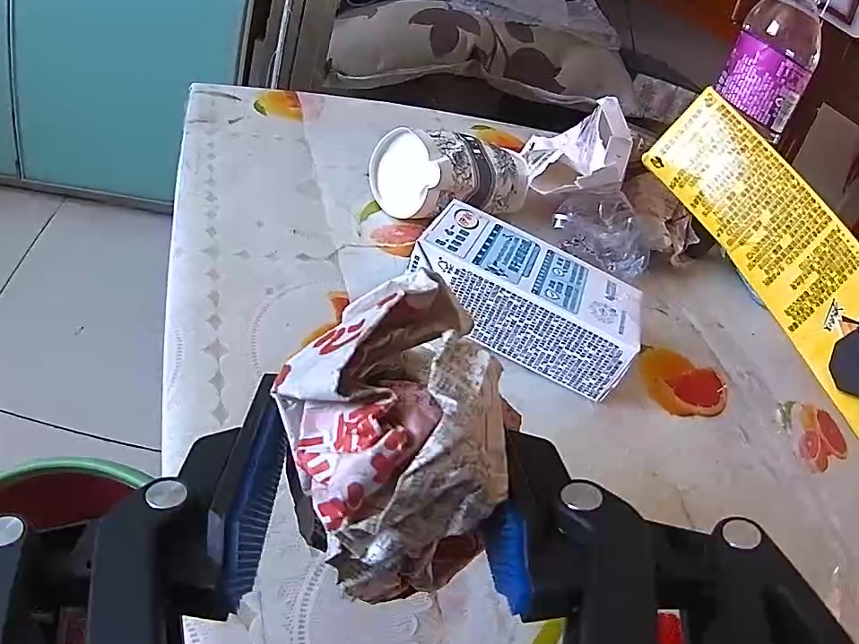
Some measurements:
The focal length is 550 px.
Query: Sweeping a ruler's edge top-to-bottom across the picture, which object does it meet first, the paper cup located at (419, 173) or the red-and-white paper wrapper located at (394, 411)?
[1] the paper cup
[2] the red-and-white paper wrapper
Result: 1
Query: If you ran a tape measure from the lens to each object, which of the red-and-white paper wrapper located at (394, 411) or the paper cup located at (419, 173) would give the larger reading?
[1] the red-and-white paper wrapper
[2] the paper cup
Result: 2
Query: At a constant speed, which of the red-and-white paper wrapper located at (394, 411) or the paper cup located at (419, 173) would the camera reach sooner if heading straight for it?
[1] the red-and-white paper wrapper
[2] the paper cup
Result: 1
